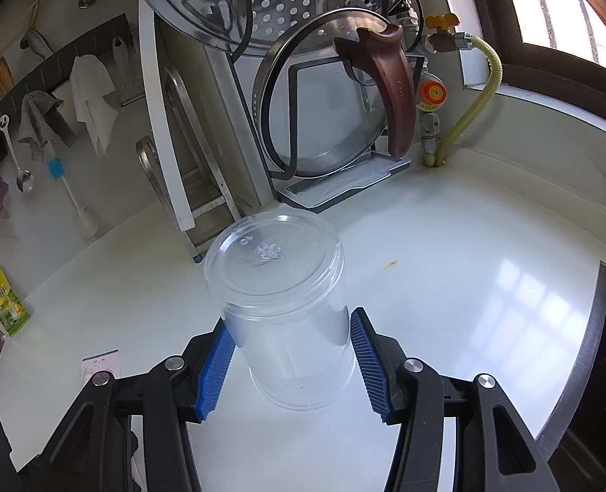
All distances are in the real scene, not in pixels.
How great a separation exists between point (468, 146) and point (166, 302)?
18.88 inches

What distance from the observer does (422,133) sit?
1.085 ft

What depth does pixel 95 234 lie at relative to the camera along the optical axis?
0.41 m

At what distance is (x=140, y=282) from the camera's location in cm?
32.0

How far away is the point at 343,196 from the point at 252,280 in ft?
0.65

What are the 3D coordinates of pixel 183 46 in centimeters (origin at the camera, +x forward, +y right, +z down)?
(21.8, -14.0, -24.4)

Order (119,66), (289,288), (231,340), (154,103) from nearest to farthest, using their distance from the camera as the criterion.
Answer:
(289,288), (231,340), (154,103), (119,66)

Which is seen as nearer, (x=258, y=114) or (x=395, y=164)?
(x=258, y=114)

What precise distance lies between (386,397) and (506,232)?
273 mm

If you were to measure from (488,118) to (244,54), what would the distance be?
0.33 metres

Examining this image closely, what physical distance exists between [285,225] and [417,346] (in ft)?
0.47

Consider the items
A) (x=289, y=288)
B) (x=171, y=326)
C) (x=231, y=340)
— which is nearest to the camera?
(x=289, y=288)

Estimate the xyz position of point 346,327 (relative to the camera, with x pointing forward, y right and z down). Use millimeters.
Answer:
(109, 19, 36)

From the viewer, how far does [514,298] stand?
168mm

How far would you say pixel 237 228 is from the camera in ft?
0.32

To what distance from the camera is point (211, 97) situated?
234 millimetres

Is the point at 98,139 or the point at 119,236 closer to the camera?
the point at 98,139

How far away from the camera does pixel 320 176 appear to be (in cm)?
28.5

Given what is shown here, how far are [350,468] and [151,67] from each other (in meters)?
0.33

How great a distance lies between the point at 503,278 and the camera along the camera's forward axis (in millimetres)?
187

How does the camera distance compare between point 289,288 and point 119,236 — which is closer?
point 289,288

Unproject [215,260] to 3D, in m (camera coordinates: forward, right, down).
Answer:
(0.088, -0.031, 0.005)

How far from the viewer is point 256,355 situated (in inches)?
3.70
